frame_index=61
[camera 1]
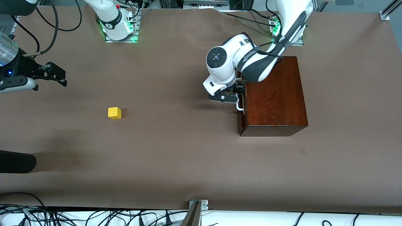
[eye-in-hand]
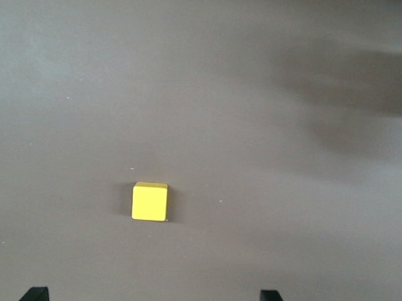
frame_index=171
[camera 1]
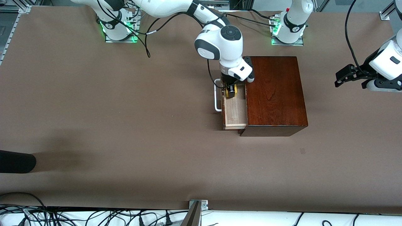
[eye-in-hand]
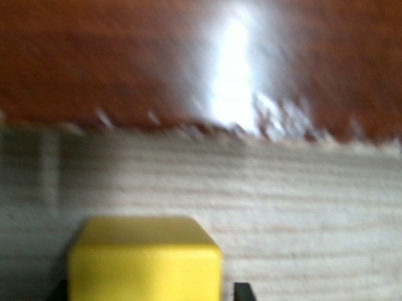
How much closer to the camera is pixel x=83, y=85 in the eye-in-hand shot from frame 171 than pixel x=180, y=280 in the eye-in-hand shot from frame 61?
514 millimeters
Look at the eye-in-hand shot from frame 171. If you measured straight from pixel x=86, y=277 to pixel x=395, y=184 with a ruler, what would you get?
160 millimeters
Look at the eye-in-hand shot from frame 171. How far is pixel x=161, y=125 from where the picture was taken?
72 millimeters
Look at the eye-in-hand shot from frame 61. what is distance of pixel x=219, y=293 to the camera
587 millimeters
